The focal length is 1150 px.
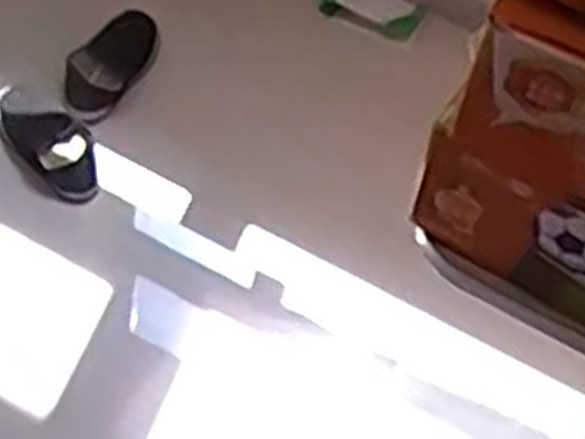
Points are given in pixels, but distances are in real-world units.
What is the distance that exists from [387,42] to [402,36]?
0.028 m

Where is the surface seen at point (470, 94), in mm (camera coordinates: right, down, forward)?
(109, -78, 721)

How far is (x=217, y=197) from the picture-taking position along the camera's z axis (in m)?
1.956

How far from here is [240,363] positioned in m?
1.662

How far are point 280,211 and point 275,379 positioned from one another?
0.420 m

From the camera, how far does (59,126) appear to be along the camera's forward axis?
68.95 inches

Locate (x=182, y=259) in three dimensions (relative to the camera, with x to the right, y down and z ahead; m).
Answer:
(-0.276, 0.099, 2.874)

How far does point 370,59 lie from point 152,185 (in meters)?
0.468

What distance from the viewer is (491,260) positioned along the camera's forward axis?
82.7 cm

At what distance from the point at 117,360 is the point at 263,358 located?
8.30 inches

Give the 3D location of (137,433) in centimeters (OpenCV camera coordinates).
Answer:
(-21.7, 30.1, 161.3)

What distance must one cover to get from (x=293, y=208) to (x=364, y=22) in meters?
0.350

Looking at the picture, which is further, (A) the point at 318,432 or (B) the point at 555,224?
(A) the point at 318,432

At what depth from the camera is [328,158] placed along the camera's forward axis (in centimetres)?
203.3

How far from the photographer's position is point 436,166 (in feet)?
2.568

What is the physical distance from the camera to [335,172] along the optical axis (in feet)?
6.704

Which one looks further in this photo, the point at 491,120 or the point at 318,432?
the point at 318,432

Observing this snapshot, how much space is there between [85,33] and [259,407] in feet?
2.650

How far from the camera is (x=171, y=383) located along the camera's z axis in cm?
162.6

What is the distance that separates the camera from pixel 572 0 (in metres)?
0.651
